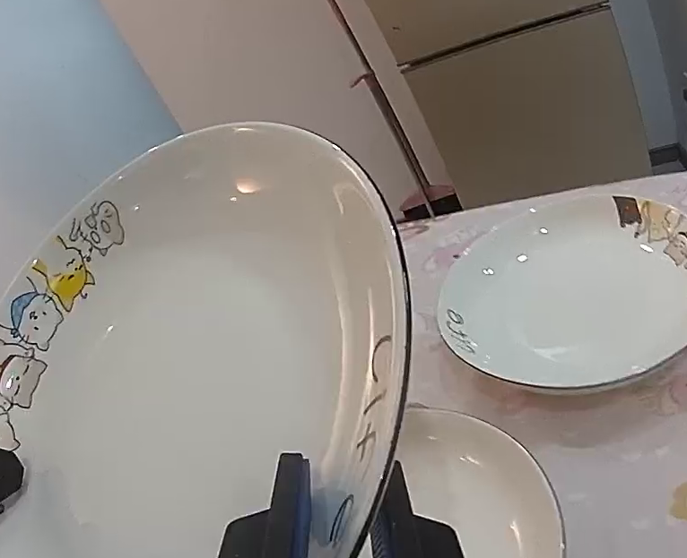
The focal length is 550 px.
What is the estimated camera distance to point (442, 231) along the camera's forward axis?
1.769 feet

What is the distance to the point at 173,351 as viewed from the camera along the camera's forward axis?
18.8cm

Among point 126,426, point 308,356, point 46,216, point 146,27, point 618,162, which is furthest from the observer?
point 46,216

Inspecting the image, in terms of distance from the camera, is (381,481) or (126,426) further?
(126,426)

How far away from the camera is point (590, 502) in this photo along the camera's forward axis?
9.93 inches

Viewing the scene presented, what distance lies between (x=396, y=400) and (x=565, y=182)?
1.358 m

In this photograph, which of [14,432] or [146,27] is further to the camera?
[146,27]

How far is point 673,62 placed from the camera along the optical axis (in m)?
1.403

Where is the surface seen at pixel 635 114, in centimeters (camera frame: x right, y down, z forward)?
(70.2, -41.2, 115.8)

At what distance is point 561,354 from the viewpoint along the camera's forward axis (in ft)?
1.131

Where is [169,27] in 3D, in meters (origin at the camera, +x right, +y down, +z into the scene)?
(-0.601, -0.903, 1.739)

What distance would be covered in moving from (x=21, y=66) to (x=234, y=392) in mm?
3393

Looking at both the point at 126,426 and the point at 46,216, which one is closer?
the point at 126,426

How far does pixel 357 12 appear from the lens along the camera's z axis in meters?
1.429

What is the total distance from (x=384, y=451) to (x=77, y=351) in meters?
0.159

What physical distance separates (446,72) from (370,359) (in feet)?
3.998

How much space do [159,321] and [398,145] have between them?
59.21 inches

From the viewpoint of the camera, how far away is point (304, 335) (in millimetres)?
162

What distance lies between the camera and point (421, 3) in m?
1.128

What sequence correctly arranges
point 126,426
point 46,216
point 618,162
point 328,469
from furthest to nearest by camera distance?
1. point 46,216
2. point 618,162
3. point 126,426
4. point 328,469

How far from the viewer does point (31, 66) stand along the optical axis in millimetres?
2743

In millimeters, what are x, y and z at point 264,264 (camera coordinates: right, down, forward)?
(-26, -5, 182)

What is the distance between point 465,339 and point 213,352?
233 mm
